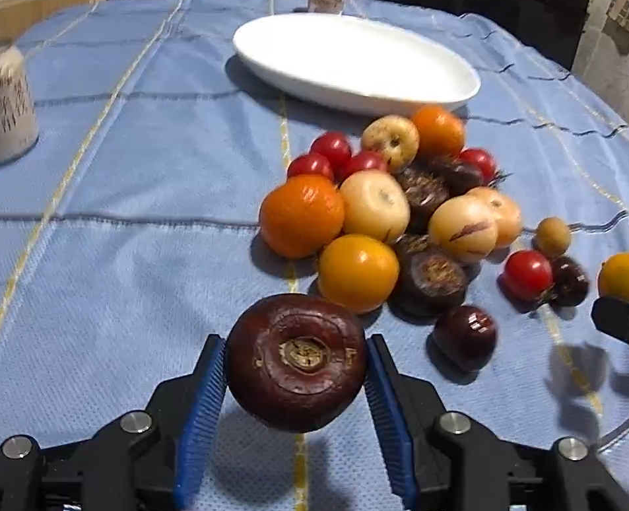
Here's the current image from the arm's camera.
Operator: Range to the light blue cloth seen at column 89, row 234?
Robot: 213 millimeters
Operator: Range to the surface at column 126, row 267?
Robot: 202 millimeters
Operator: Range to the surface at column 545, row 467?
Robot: 64 millimeters
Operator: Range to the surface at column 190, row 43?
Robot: 427 millimeters
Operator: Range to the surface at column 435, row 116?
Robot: 279 millimeters
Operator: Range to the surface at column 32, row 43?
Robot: 402 millimeters
